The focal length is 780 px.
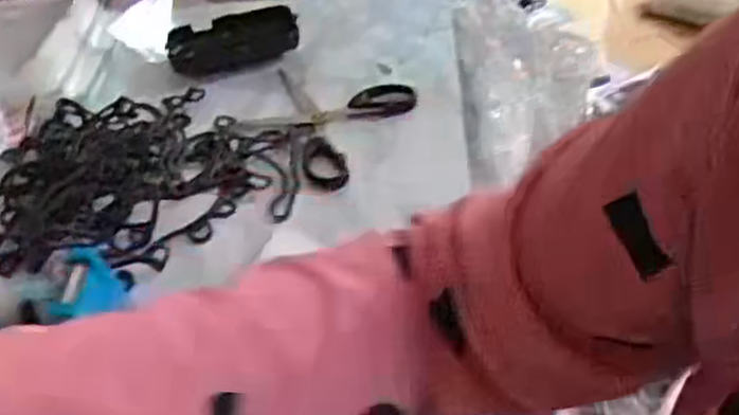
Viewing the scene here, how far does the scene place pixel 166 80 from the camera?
0.69 metres

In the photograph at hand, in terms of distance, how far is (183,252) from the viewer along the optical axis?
505 millimetres

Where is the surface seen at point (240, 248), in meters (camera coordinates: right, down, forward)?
(-0.085, 0.027, 0.512)

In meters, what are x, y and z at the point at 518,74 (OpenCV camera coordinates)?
(0.172, -0.154, 0.897)

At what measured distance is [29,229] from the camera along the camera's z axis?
1.699 ft

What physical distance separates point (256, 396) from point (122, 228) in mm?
258

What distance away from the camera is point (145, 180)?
1.810ft

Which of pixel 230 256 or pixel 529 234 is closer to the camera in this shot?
pixel 529 234

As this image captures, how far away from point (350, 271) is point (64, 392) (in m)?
0.12

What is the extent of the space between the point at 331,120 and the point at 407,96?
60 mm

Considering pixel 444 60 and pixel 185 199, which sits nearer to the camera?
pixel 185 199

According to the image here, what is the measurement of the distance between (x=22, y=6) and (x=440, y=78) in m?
0.37

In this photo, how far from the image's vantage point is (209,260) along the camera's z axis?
505 mm

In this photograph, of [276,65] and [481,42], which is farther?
[481,42]

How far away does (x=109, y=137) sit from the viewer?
1.856 feet

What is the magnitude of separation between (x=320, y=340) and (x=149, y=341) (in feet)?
0.23

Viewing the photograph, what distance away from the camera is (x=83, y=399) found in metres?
0.27

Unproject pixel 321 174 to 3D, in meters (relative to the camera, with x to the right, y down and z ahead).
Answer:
(-0.034, -0.023, 0.540)

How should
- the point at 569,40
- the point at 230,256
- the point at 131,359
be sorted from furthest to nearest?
the point at 569,40 > the point at 230,256 > the point at 131,359

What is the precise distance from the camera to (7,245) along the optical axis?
511 millimetres

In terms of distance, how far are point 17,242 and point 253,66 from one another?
0.24 meters

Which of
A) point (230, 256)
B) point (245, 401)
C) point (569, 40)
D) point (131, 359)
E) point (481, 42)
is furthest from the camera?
point (569, 40)

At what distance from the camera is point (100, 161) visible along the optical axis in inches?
21.36
